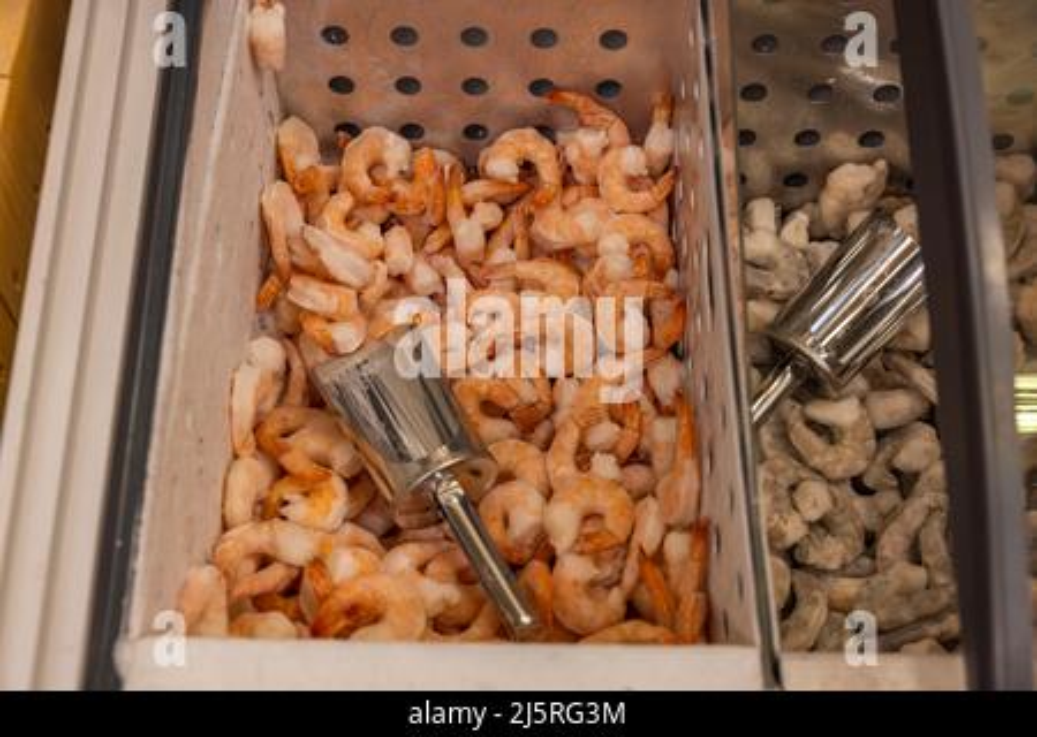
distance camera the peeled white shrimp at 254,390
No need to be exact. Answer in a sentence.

Along the camera's viewing axis, the peeled white shrimp at 254,390 is 1.3 m out.

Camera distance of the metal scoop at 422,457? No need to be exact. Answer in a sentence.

The z-distance from the camera to the metal scoop at 422,457 is 1.2 m.

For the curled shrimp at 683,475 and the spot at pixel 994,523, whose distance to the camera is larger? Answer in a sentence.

Of the curled shrimp at 683,475 and the spot at pixel 994,523, the one sitting further away is the curled shrimp at 683,475.

